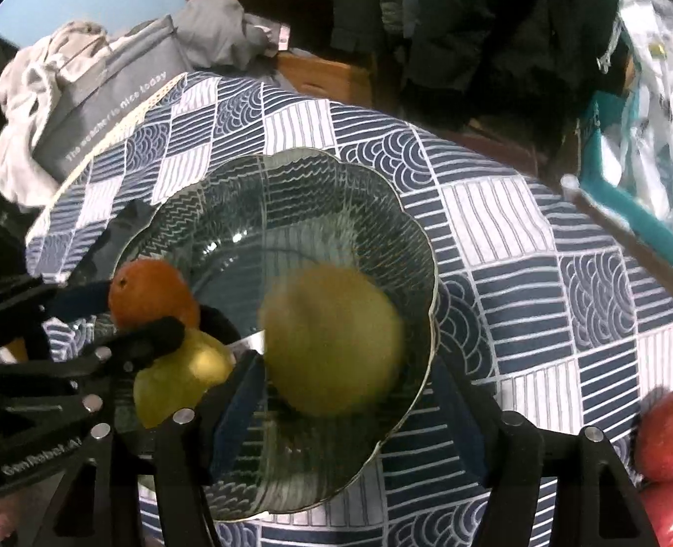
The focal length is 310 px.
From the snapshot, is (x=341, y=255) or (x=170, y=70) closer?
(x=341, y=255)

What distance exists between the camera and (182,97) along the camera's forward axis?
14.44 inches

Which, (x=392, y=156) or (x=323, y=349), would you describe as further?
(x=392, y=156)

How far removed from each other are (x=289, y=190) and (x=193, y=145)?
18.1 centimetres

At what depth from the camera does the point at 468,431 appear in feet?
0.234

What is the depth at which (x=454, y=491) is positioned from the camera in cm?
13.2

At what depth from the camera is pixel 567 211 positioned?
19.0cm

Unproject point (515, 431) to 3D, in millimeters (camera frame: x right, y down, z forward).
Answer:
(47, 42, 63)

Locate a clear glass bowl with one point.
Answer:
[407, 222]

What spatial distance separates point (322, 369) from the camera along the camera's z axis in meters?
0.133

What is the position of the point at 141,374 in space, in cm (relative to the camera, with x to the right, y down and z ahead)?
(-11.6, 5.9, 14.7)

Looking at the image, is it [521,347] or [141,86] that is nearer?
[521,347]

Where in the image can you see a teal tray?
(656,227)

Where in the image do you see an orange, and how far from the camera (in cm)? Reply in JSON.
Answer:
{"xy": [152, 291], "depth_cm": 12.8}

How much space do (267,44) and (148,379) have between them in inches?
33.02

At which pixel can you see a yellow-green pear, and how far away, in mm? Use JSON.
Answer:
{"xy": [181, 380], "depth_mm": 144}

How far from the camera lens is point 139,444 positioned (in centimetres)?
6.3

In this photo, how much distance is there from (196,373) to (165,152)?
32.0 centimetres

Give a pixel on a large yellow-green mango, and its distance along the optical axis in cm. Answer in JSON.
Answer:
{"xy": [332, 341], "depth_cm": 13.2}

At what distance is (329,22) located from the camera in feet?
1.998

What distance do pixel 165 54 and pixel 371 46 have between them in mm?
370

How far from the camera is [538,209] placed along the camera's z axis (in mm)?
195
